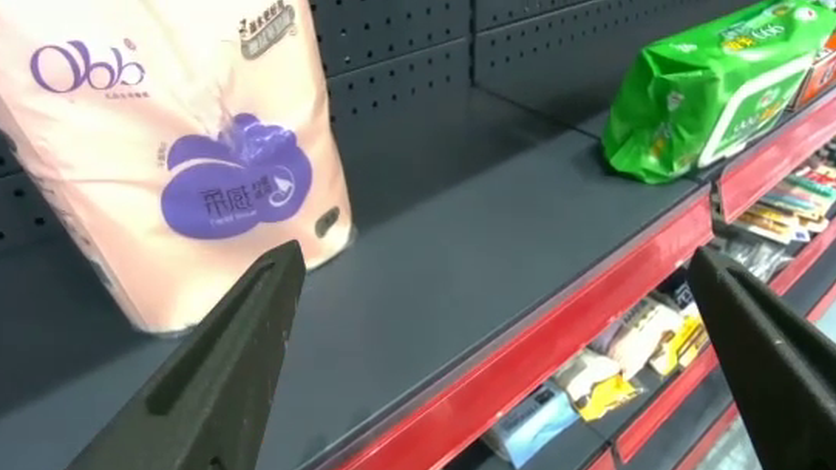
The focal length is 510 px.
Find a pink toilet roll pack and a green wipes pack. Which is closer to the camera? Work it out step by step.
Pink toilet roll pack: at (150, 98), depth ≈ 23.9 cm
Green wipes pack: at (714, 78), depth ≈ 35.6 cm
Depths: 23.9 < 35.6
Closer: pink toilet roll pack
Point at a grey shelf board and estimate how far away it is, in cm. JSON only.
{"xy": [495, 209], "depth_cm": 41.0}
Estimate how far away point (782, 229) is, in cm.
101.5
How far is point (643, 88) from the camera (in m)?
0.385
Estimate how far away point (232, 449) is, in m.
0.087
